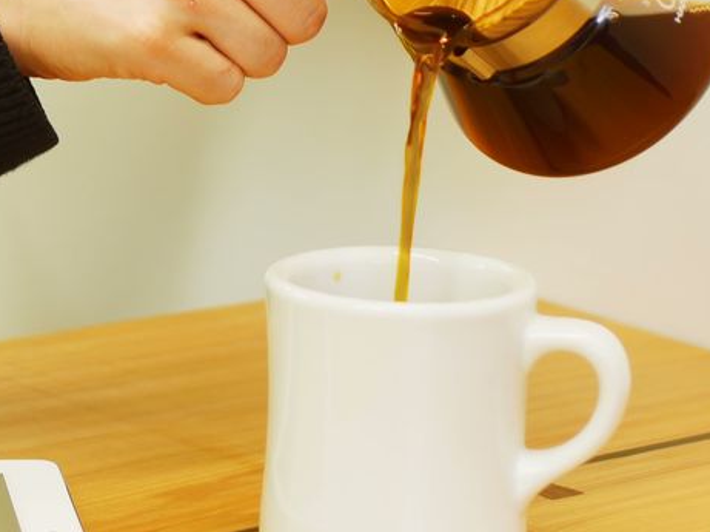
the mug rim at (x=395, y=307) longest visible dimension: 84 millimeters.
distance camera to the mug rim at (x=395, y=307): 719 millimeters.
